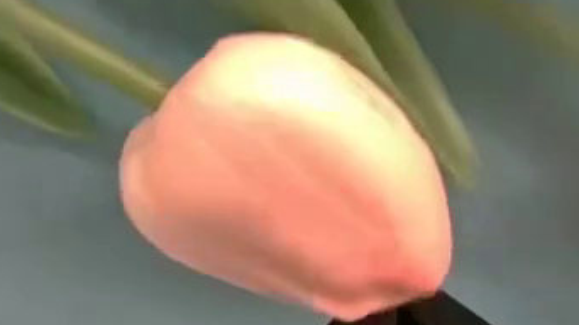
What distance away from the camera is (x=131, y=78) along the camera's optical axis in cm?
8.9

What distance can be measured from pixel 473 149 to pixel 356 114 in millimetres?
26

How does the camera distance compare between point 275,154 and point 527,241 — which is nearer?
point 275,154

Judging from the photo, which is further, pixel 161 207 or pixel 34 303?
pixel 34 303

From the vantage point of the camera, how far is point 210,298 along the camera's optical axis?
116 millimetres

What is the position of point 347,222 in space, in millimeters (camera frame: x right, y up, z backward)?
(9, -9, -84)

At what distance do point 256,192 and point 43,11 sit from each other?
0.129 ft

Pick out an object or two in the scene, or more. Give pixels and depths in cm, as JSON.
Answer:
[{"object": "cream bud", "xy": [290, 173], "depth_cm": 8.1}]

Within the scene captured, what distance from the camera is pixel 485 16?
0.080 metres

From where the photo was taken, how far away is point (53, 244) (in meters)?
0.108

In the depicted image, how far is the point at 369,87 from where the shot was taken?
0.084m

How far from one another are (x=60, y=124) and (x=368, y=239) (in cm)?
5.2

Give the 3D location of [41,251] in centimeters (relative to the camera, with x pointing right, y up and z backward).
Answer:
(-4.6, -1.7, -10.9)

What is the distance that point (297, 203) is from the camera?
83mm

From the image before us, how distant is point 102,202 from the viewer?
0.101 m

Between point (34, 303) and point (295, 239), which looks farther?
point (34, 303)

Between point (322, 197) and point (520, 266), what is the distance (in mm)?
52

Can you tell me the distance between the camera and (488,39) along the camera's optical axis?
82mm
